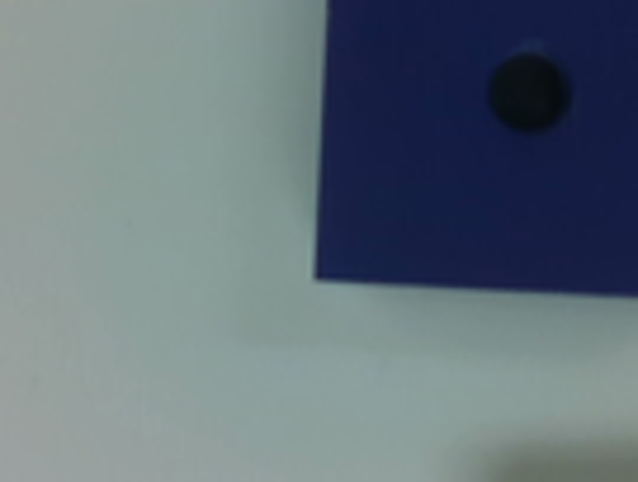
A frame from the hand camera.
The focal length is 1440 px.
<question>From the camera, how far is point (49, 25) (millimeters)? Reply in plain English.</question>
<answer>About 306mm.</answer>
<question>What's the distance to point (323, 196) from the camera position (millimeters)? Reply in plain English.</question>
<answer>It's roughly 278mm from the lens.</answer>
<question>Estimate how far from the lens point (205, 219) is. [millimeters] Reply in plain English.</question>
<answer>Looks like 309mm.</answer>
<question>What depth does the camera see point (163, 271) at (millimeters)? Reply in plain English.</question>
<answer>Point (163, 271) sits about 310mm away.</answer>
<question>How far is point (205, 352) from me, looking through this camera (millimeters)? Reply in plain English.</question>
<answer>The camera is 311mm from point (205, 352).</answer>
